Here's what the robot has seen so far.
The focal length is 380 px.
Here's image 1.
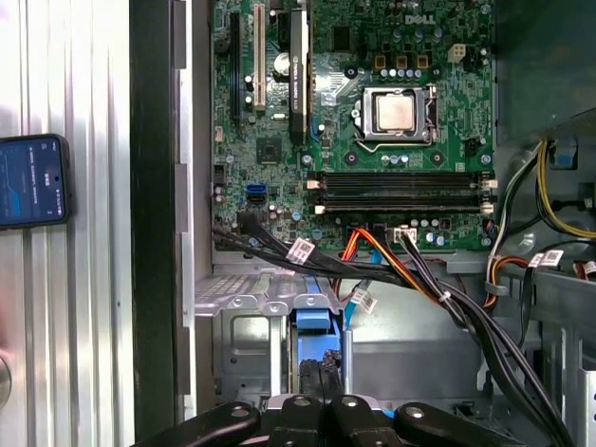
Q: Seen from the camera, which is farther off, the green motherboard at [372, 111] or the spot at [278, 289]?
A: The green motherboard at [372, 111], by depth.
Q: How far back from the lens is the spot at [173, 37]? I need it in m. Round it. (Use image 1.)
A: It's about 0.17m away.
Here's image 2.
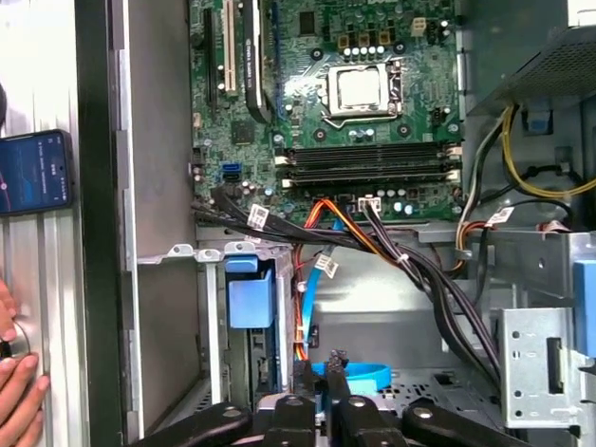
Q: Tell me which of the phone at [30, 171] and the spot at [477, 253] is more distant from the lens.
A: the phone at [30, 171]
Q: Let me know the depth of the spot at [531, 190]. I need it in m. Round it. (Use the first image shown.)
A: Its depth is about 0.34m.
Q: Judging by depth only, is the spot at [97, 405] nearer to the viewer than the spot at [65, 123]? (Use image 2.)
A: Yes.
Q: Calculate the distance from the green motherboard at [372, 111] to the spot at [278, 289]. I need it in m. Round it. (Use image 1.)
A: Around 0.18m, point to point.
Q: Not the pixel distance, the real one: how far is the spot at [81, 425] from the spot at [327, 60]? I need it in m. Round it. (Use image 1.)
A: Roughly 0.40m.
